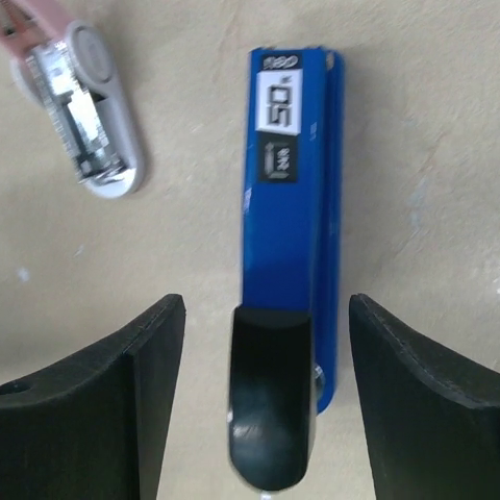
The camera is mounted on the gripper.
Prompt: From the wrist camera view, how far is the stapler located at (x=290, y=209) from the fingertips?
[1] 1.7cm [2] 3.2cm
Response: 2

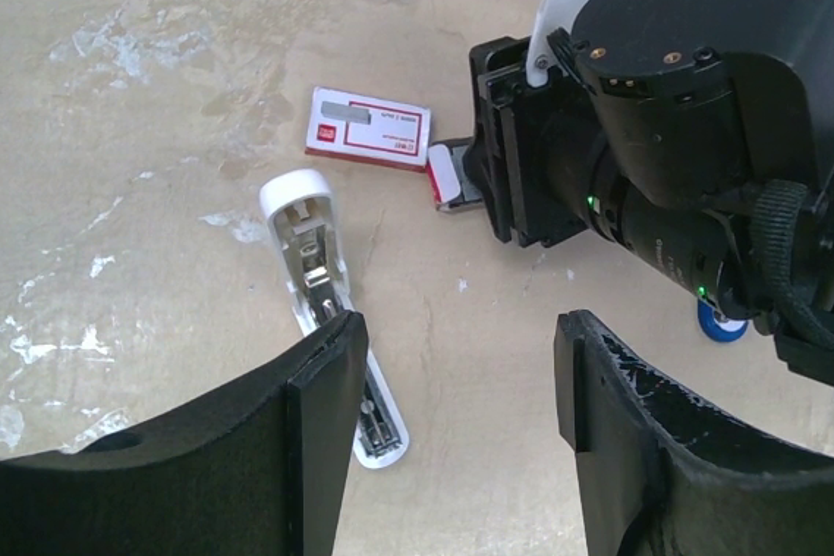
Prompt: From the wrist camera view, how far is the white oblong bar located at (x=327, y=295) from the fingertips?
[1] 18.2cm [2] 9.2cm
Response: 1

